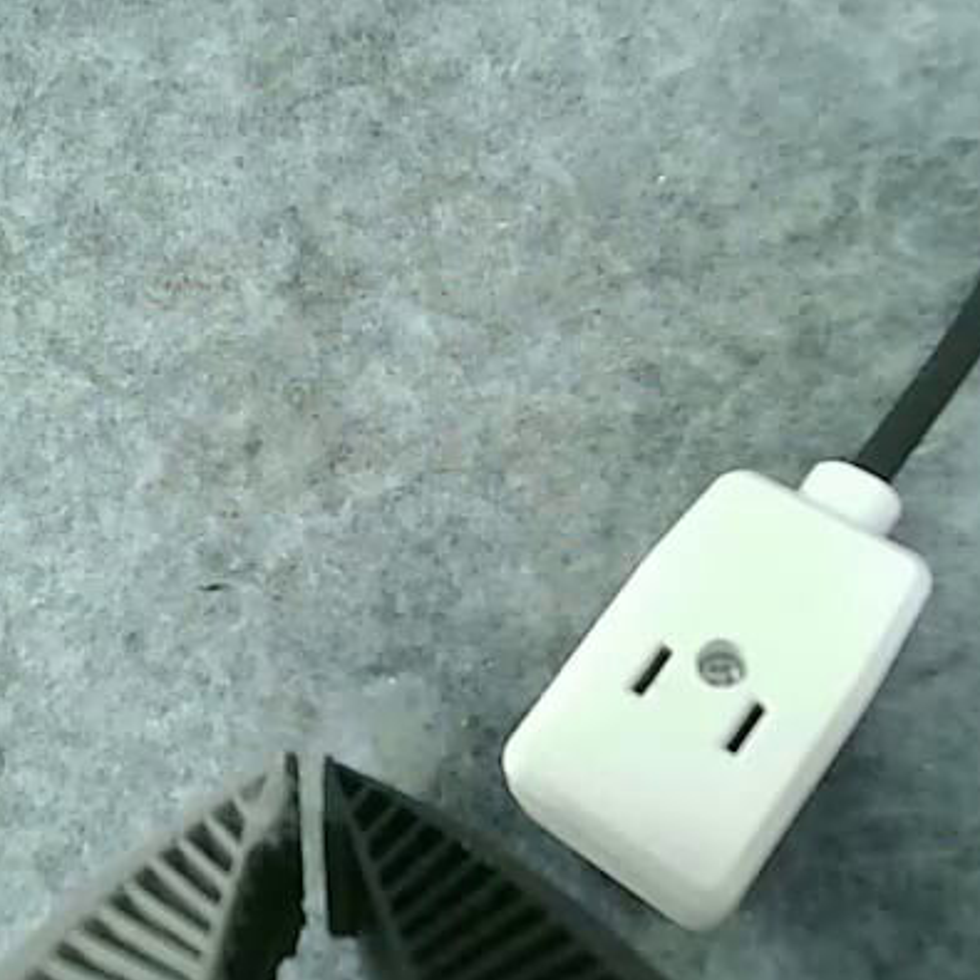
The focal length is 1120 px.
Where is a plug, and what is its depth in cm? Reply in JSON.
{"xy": [688, 728], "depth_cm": 12.5}
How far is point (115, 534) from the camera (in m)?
0.173
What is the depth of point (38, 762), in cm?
16.7
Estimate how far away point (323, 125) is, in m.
0.182
